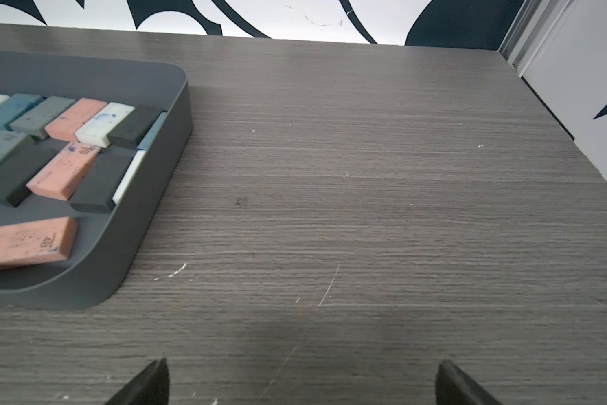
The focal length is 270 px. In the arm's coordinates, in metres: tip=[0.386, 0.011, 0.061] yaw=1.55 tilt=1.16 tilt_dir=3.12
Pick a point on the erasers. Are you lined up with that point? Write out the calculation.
Erasers: pixel (25, 243)
Where the gripper would land if lowered vertically: (308, 398)
Error right in the picture ≈ -0.168 m
Error up in the picture ≈ 0.069 m
Picture right, in the arm's axes = (cos(yaw), sin(yaw)) = (cos(1.55), sin(1.55)) = (0.021, 1.000)
Picture up, in the arm's axes = (-sin(yaw), cos(yaw)) = (-1.000, 0.021)
Move = error right · picture right + error up · picture up = -0.168 · (0.021, 1.000) + 0.069 · (-1.000, 0.021) = (-0.073, -0.167) m
New position = tip + move = (0.386, 0.011) + (-0.073, -0.167) = (0.313, -0.156) m
Length of the move = √((-0.073)² + (-0.167)²) = 0.182 m
Lined up (within 0.02 m)? 0.182 ≥ 0.02, so no
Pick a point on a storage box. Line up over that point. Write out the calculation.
Storage box: pixel (133, 249)
Where the gripper would land if lowered vertically: (308, 398)
Error right in the picture ≈ -0.108 m
Error up in the picture ≈ 0.071 m
Picture right, in the arm's axes = (cos(yaw), sin(yaw)) = (cos(1.55), sin(1.55)) = (0.021, 1.000)
Picture up, in the arm's axes = (-sin(yaw), cos(yaw)) = (-1.000, 0.021)
Move = error right · picture right + error up · picture up = -0.108 · (0.021, 1.000) + 0.071 · (-1.000, 0.021) = (-0.073, -0.107) m
New position = tip + move = (0.386, 0.011) + (-0.073, -0.107) = (0.313, -0.096) m
Length of the move = √((-0.073)² + (-0.107)²) = 0.130 m
Lined up before the move (within 0.02 m)? 0.130 ≥ 0.02, so no
